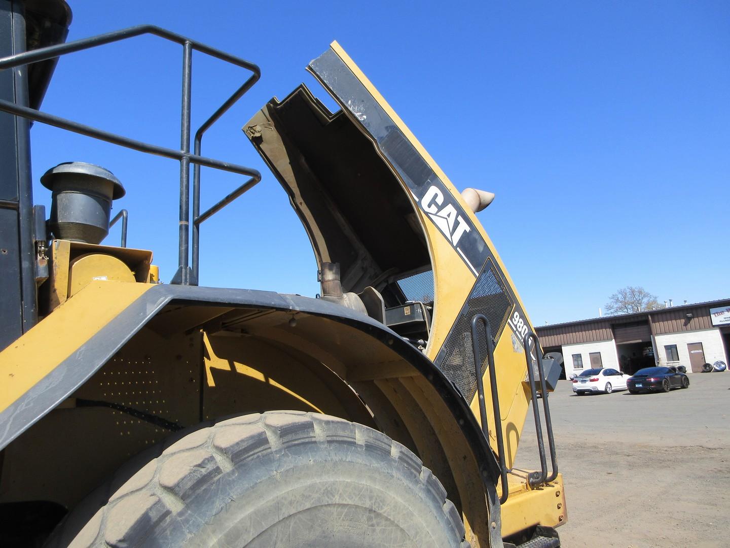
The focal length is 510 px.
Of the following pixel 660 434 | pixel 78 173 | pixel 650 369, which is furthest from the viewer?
pixel 650 369

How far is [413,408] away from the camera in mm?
2492

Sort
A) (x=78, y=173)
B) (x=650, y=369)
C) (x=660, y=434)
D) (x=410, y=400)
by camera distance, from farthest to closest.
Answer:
1. (x=650, y=369)
2. (x=660, y=434)
3. (x=410, y=400)
4. (x=78, y=173)

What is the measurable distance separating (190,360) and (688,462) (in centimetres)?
895

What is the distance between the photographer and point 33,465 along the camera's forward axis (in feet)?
5.44

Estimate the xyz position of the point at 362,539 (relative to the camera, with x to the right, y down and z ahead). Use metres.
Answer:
(-0.01, 0.84, 1.60)

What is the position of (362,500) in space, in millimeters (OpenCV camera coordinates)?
(-9, 728, 1630)

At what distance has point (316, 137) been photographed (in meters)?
3.85

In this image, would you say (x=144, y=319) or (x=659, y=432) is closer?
(x=144, y=319)

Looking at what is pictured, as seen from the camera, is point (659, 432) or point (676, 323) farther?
point (676, 323)

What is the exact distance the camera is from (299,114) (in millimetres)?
3809

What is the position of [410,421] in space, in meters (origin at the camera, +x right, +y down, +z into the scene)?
(0.23, 0.73, 2.51)

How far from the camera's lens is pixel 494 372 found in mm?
2713

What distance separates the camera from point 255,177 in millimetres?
2080

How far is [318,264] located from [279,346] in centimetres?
172

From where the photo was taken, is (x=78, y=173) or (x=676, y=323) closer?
(x=78, y=173)

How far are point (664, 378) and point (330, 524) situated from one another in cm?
2871

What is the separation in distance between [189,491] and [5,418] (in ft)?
1.55

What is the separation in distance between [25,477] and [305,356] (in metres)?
1.16

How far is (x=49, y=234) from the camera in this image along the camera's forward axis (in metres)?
2.04

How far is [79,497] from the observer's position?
1734 millimetres

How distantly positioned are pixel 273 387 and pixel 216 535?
3.17ft

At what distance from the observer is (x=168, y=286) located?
145cm
